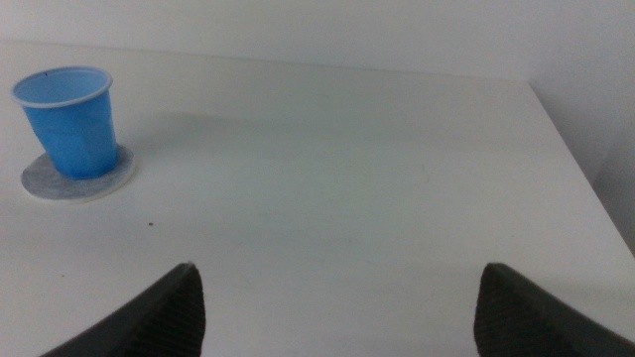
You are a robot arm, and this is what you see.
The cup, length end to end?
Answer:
Approx. 9.0 cm
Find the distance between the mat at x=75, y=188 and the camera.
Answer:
Approx. 36.9 cm
